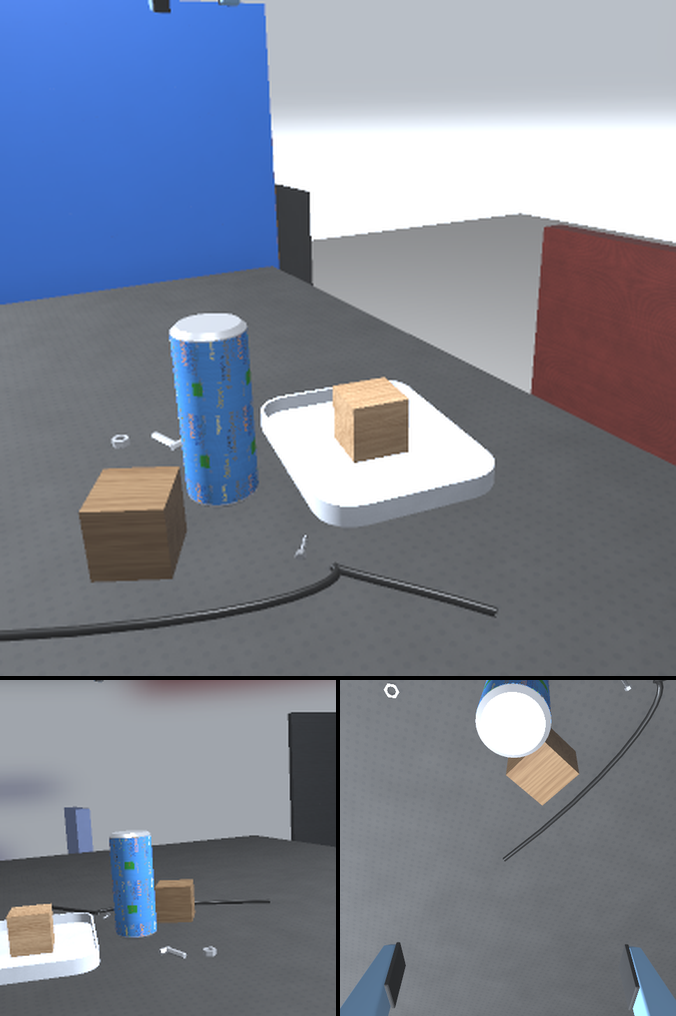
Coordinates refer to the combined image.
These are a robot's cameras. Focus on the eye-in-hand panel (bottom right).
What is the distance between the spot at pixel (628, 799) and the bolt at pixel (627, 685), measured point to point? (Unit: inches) About 5.1 in apart.
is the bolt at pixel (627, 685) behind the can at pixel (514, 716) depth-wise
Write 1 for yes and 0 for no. 1
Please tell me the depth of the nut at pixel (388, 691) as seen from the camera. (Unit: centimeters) The camera is 40.7 cm from the nut at pixel (388, 691).
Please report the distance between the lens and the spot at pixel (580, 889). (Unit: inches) The spot at pixel (580, 889) sits about 22.1 in away.
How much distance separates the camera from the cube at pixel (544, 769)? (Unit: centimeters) I'd estimate 39.7 cm.
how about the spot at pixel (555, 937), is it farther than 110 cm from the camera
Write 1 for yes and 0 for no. 0
